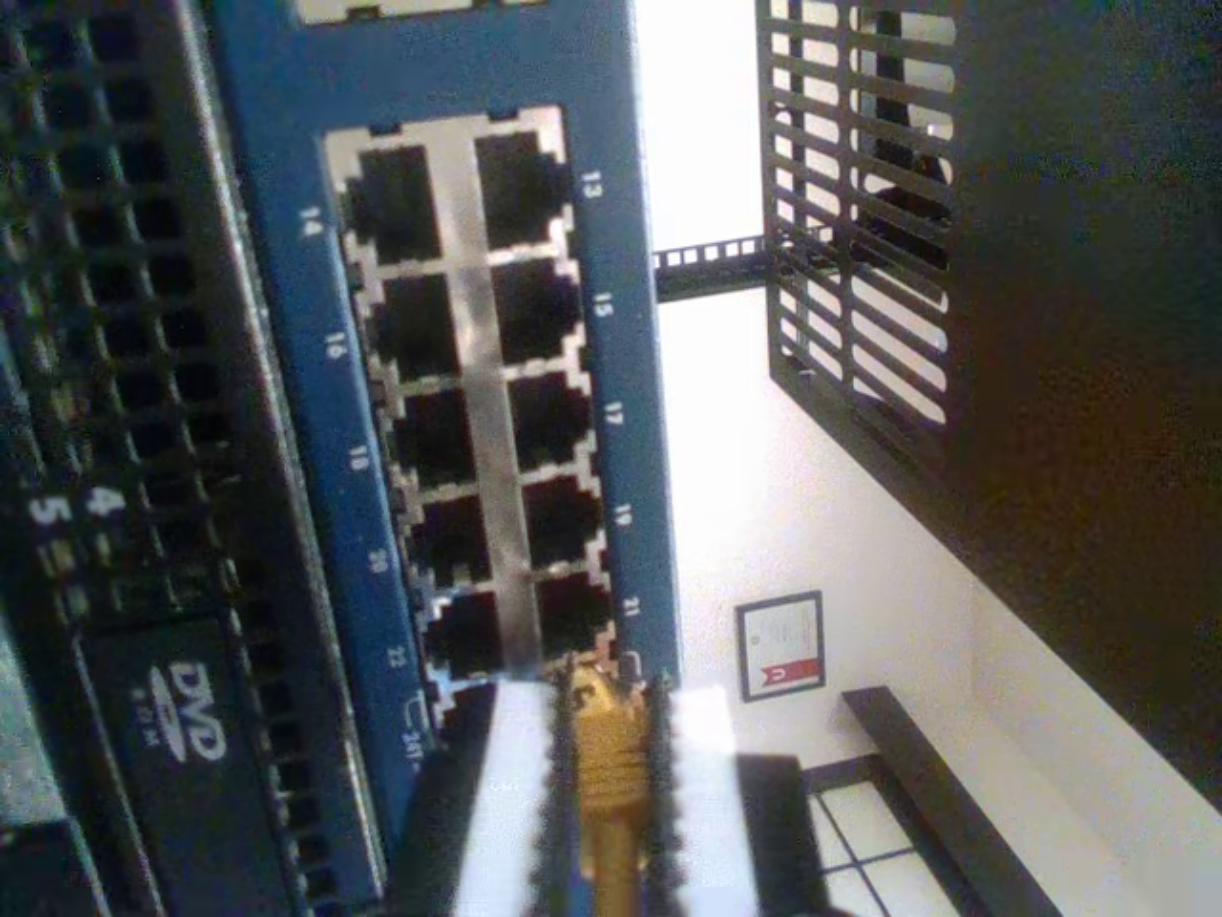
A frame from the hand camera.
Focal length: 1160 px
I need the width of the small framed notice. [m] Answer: Roughly 0.30 m.
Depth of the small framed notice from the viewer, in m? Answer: Depth: 3.98 m.
